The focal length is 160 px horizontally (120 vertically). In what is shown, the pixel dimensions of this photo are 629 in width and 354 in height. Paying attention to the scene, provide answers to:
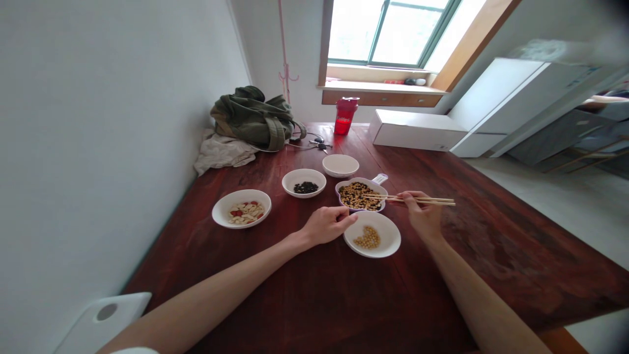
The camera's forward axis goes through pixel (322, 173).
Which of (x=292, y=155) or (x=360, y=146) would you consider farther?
(x=360, y=146)

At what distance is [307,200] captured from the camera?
431mm

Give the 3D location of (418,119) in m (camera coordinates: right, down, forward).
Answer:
(0.431, -0.322, 0.696)

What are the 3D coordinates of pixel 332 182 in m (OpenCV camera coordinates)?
(0.033, 0.035, 0.508)

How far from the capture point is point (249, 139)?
0.546 meters

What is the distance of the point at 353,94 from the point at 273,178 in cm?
172.4

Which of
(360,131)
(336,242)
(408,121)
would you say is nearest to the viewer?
(336,242)

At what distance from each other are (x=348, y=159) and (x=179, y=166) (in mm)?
495

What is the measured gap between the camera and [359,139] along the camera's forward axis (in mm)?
751

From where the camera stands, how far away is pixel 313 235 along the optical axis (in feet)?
1.010

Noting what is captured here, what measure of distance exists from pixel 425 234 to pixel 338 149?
48.7 centimetres

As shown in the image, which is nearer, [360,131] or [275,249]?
[275,249]

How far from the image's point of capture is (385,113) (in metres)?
0.728

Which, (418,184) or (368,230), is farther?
(418,184)

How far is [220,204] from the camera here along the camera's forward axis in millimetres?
352

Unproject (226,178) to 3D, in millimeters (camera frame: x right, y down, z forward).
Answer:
(-296, 16, 482)

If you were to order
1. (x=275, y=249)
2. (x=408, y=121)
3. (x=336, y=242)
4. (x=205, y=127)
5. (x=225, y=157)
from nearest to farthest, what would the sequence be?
(x=275, y=249), (x=336, y=242), (x=225, y=157), (x=205, y=127), (x=408, y=121)

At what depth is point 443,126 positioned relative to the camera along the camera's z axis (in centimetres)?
65.7

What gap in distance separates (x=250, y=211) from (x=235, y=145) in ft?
0.999

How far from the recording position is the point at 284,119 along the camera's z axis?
2.091 ft

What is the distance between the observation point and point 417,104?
6.879ft

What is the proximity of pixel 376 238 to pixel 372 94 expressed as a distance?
1987 mm

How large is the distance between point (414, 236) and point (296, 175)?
1.172ft
